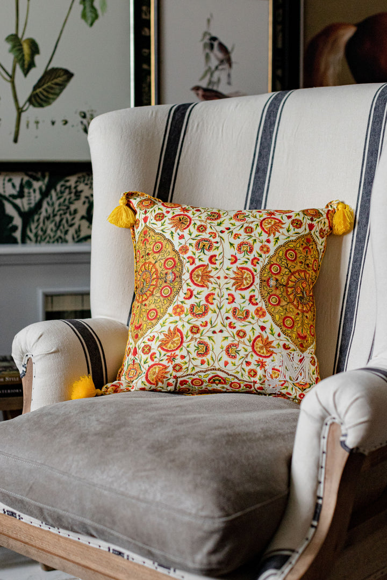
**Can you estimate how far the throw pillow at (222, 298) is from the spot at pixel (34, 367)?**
0.39 meters

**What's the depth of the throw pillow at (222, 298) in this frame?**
1.73 meters

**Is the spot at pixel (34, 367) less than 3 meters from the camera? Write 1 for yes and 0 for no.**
1

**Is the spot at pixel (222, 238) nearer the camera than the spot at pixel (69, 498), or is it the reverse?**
the spot at pixel (69, 498)

